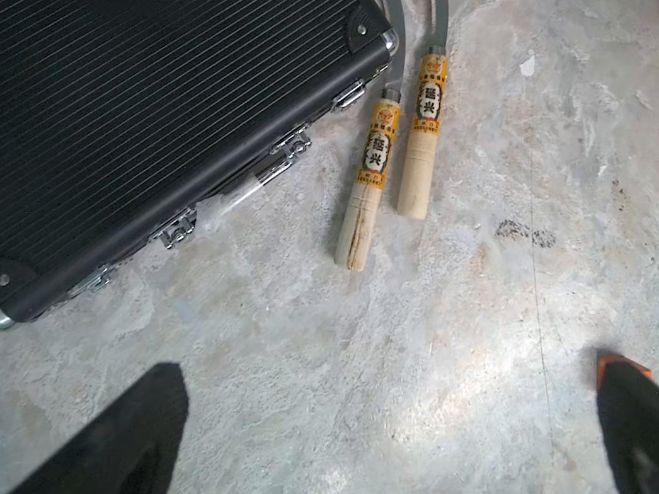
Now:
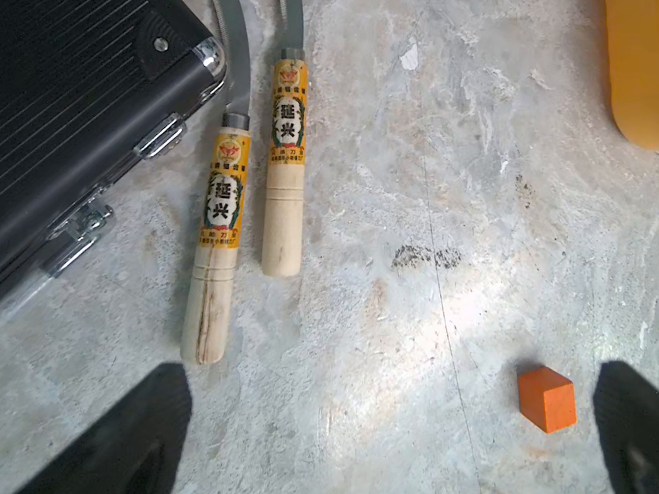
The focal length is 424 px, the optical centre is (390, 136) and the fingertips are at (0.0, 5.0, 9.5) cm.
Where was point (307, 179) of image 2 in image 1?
[437, 150]
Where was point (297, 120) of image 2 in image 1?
[436, 100]
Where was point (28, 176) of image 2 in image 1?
[274, 105]
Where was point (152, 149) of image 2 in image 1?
[344, 101]
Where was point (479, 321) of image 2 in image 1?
[566, 300]
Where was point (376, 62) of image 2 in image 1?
[499, 66]
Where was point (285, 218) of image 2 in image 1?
[420, 174]
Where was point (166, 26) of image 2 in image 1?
[366, 17]
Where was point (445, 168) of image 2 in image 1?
[549, 162]
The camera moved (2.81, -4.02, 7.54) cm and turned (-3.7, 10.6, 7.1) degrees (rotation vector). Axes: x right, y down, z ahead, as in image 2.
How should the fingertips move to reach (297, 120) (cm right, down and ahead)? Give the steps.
In image 1: (436, 100)
Lens distortion: small
Without the rotation = (436, 100) rotated by (3.7, -10.6, -7.1) degrees = (351, 72)
Parallax in x = 351 - 297 = 54 px
Pixels from centre = 351 - 390 = -39 px
Depth = (focal length × move right - pixels from centre × move ahead) / parallax = (424 × 2.81 - (-39) × 7.54) / 54 = (1191.44 - (-294.06)) / 54 = 1485.5 / 54 = 27.5 cm
Right of the camera = (x - centre x) × depth / focal length = (297 - 390) × 27.5 / 424 = -6.0 cm
Down from the camera = (y - centre y) × depth / focal length = (120 - 136) × 27.5 / 424 = -1.0 cm
Offset = (right, down, depth) - fingertips = (-6.0, -1.0, 27.5) - (0.0, 5.0, 9.5) = (-6.0, -6.0, 18.0) cm
Between the fingers? no
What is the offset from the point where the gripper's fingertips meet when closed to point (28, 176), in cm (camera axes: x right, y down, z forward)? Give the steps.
In image 1: (274, 105)
Lens distortion: small
Without the rotation = (274, 105) rotated by (3.7, -10.6, -7.1) degrees = (178, 95)
Parallax in x = 178 - 28 = 150 px
Pixels from centre = 178 - 390 = -212 px
Depth = (focal length × move right - pixels from centre × move ahead) / parallax = (424 × 2.81 - (-212) × 7.54) / 150 = (1191.44 - (-1598.48)) / 150 = 2789.92 / 150 = 18.6 cm
Right of the camera ≈ -15.9 cm
Down from the camera ≈ 1.6 cm
Offset = (right, down, depth) - fingertips = (-15.9, 1.6, 18.6) - (0.0, 5.0, 9.5) = (-15.9, -3.4, 9.1) cm
Between the fingers? no
